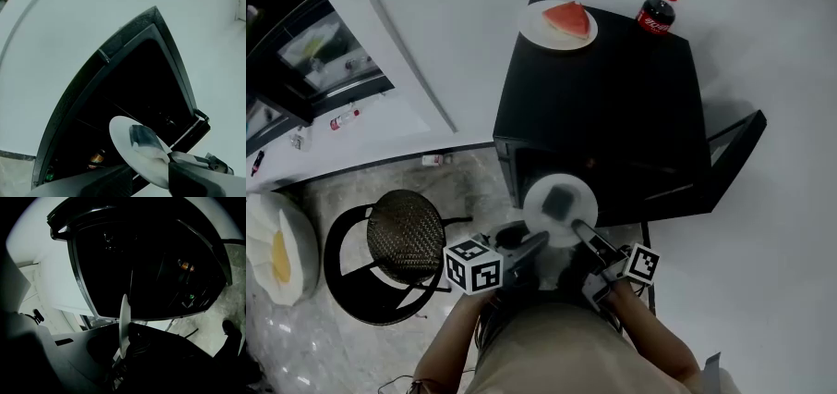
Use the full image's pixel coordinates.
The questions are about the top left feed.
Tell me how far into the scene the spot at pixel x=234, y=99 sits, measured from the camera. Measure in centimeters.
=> 37.1 centimeters.
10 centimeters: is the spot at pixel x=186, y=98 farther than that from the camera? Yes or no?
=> Yes.
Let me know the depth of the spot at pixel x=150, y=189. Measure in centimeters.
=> 49.9 centimeters.
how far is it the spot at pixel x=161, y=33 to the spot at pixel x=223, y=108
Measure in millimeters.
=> 651 millimeters.
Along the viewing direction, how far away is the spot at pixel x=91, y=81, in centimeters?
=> 13.4 centimeters.
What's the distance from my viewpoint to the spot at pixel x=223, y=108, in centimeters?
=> 40.0 centimeters.
